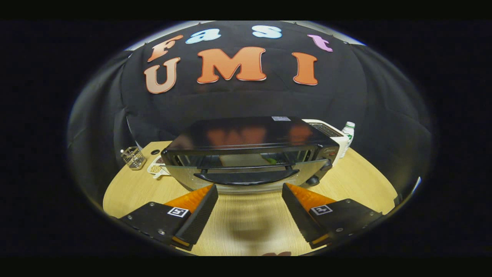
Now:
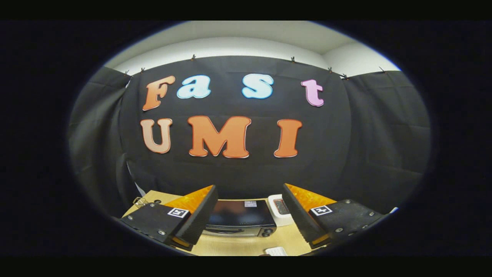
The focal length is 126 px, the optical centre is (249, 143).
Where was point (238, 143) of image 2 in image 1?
[253, 66]
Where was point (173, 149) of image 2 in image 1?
[179, 82]
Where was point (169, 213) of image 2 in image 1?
on the gripper
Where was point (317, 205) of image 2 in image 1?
on the gripper
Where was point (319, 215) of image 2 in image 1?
on the gripper
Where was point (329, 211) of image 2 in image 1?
on the gripper
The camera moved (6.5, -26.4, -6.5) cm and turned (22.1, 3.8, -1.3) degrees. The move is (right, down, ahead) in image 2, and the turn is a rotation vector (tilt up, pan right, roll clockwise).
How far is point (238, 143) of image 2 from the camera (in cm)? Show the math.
In image 1: (253, 66)
Lens distortion: too large to triangulate
Depth ~ 79.3 cm
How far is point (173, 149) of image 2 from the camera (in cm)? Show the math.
In image 1: (179, 82)
Lens distortion: too large to triangulate
Depth ~ 77.7 cm
